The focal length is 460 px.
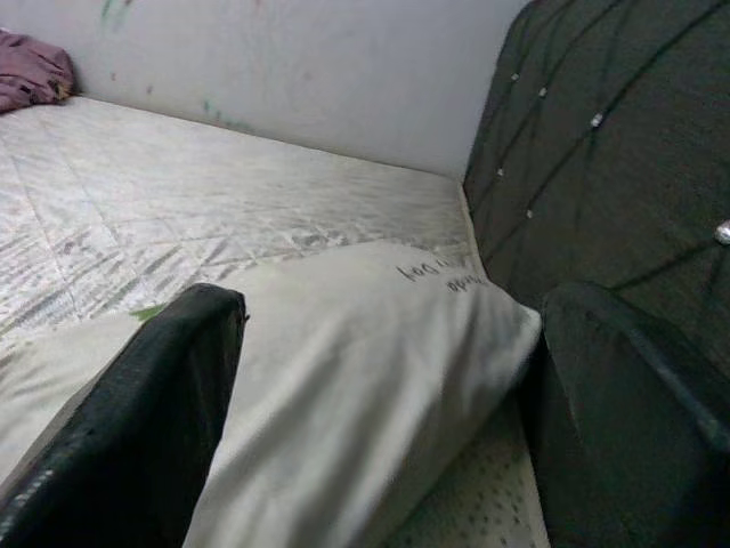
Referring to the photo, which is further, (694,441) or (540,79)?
(540,79)

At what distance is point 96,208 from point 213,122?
2.206 ft

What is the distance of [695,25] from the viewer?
41.2cm

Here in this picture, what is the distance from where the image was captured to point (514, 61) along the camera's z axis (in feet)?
3.426

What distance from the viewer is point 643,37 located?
0.492m

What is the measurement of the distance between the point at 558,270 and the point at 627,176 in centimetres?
14.6

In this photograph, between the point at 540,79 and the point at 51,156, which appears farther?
the point at 51,156

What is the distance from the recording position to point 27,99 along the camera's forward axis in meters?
1.259

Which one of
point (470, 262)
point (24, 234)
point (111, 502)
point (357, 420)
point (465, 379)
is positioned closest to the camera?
point (111, 502)

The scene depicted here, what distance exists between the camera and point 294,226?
37.19 inches

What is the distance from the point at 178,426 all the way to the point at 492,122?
1180mm

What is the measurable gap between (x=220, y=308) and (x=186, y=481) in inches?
1.15

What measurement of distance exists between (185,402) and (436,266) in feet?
1.651

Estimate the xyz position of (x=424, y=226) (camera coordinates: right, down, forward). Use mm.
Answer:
(136, -96, 1058)

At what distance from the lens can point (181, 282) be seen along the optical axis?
0.710 m

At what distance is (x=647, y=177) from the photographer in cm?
42.6

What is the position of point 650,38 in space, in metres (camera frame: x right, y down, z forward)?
(0.292, -0.235, 0.478)

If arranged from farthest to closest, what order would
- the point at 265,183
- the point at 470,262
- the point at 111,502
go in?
the point at 265,183 → the point at 470,262 → the point at 111,502

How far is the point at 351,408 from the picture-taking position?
0.346 m

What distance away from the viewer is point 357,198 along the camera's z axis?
3.709 ft

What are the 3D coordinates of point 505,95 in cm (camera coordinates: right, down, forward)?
(32.0, -39.3, 106.0)

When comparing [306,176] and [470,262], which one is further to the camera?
[306,176]

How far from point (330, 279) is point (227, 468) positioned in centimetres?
23.6
